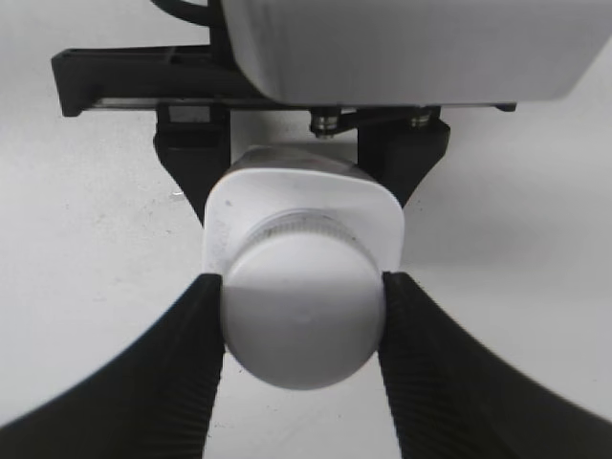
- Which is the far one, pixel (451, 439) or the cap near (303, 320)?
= cap near (303, 320)
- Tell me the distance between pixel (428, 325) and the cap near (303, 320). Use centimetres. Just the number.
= 2.9
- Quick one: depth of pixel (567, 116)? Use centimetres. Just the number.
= 21.6
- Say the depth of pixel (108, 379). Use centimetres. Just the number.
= 7.5
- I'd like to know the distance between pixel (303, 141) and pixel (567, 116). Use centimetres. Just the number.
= 12.1
